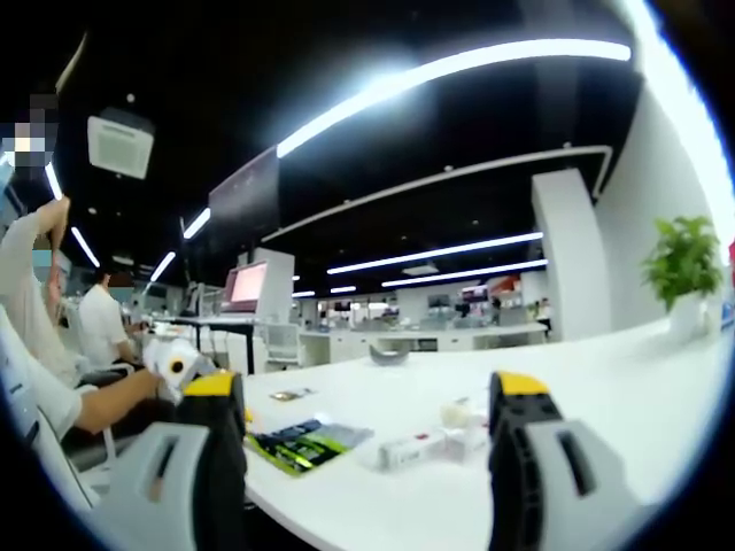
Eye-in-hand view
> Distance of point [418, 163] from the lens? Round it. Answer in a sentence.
It's 2.9 m away.
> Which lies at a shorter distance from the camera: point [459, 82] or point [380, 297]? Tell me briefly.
Closer: point [459, 82]
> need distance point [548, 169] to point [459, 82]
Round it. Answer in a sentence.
The distance is about 1.8 m.
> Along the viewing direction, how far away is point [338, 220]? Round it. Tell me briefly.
Around 4.3 m.
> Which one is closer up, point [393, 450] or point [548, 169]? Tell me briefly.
Looks like point [393, 450].
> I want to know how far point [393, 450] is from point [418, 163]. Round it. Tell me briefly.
~3.2 m
